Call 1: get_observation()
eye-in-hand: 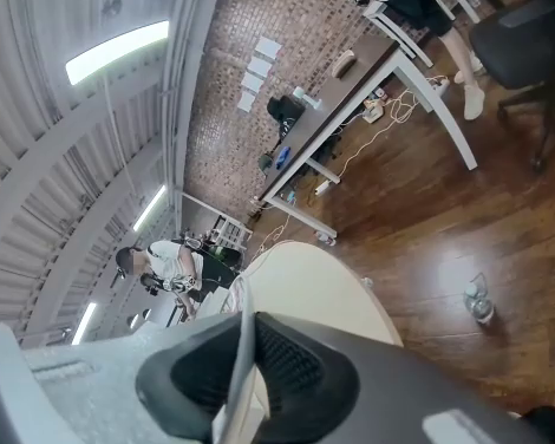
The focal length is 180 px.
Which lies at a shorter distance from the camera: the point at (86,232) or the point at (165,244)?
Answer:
the point at (165,244)
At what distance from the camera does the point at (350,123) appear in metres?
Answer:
2.20 m
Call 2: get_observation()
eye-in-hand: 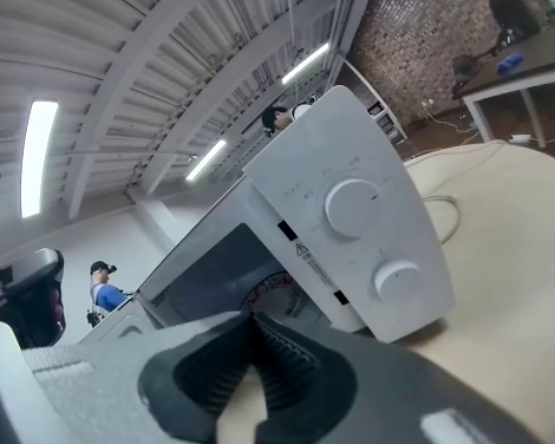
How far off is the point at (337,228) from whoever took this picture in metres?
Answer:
0.12 m
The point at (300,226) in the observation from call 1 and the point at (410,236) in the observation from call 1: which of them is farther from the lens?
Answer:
the point at (300,226) in the observation from call 1
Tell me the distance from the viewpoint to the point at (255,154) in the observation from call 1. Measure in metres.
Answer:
3.15 m
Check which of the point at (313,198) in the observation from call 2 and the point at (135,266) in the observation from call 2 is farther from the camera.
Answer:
the point at (135,266) in the observation from call 2
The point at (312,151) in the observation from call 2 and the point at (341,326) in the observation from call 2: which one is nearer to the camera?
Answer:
the point at (312,151) in the observation from call 2
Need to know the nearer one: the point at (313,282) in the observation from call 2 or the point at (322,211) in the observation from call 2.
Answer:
the point at (322,211) in the observation from call 2
